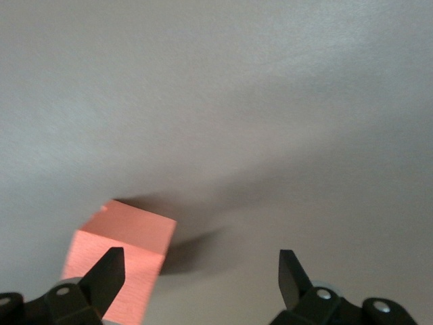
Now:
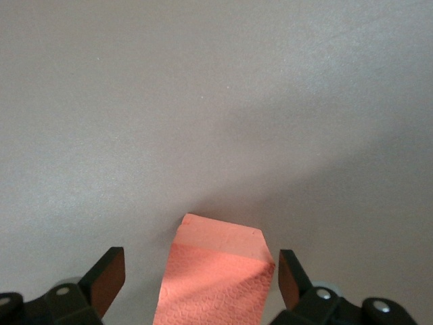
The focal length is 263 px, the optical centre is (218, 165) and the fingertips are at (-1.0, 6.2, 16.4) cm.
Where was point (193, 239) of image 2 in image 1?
[102, 226]
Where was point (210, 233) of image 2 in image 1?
[123, 221]
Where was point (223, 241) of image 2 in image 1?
[131, 230]
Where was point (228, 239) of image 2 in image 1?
[137, 228]
